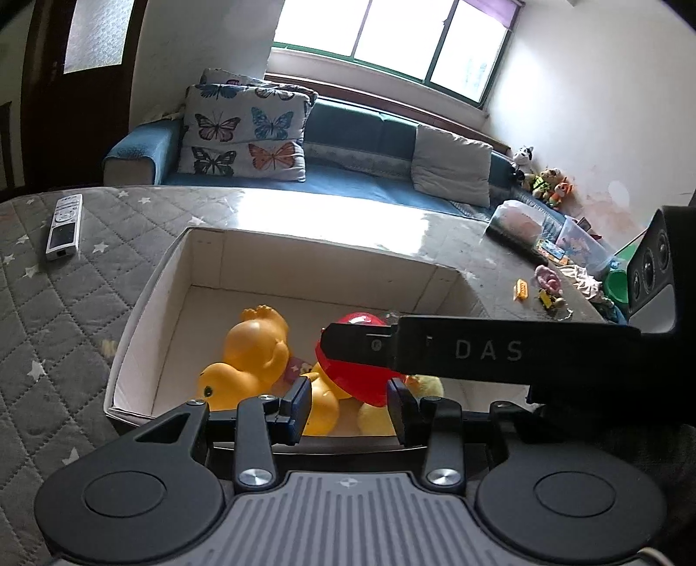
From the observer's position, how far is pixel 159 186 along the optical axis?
44.0 cm

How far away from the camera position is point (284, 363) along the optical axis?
214 mm

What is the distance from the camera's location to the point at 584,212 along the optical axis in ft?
5.856

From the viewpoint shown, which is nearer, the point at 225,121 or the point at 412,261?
the point at 412,261

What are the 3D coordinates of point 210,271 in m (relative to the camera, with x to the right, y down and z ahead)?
(-0.134, -0.034, 0.286)

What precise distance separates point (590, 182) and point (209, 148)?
93.97 inches

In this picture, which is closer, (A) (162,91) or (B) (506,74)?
(A) (162,91)

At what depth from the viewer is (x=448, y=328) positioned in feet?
0.306

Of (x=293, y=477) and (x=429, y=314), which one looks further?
(x=429, y=314)

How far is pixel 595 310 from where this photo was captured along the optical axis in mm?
561

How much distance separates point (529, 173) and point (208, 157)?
2268mm

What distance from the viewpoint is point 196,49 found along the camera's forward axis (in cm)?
117.8

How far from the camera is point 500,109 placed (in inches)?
92.63

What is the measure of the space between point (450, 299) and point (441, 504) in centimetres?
30.5

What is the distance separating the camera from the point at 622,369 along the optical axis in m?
0.066

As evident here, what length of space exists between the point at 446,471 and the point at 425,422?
3.4 cm

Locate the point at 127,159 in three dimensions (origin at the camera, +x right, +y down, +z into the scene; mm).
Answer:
(-774, -511, 837)
